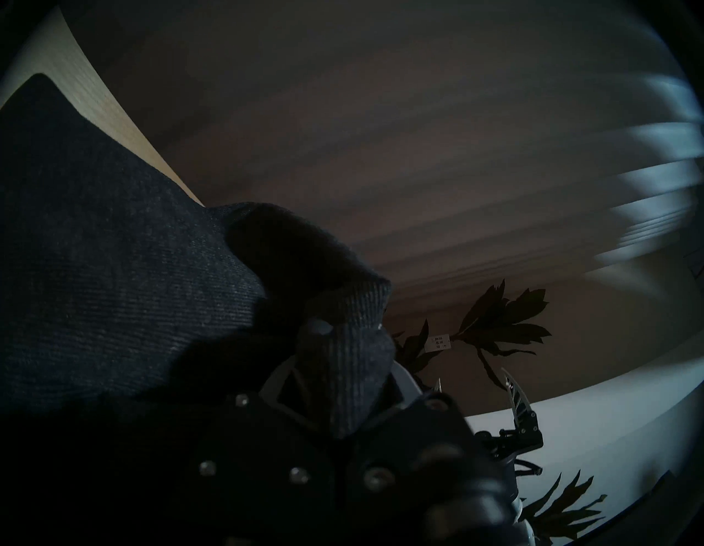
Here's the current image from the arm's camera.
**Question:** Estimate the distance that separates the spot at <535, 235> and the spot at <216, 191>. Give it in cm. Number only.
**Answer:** 128.3

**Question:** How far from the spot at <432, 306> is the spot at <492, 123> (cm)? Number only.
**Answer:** 102.0

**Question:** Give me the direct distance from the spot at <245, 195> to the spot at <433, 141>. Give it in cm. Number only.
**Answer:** 61.1

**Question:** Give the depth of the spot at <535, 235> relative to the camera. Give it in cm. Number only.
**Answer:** 109.5

